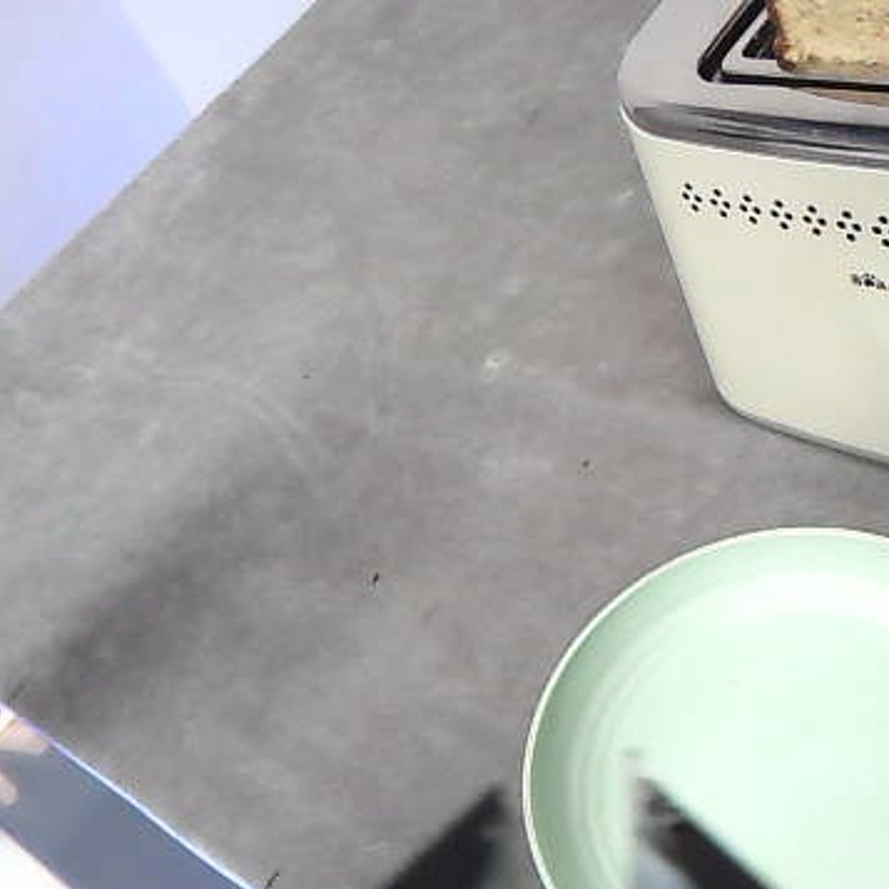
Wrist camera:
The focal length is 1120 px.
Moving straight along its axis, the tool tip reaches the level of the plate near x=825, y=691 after 28.6 cm.
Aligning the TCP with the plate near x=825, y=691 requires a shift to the right.
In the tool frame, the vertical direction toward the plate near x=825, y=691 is down.
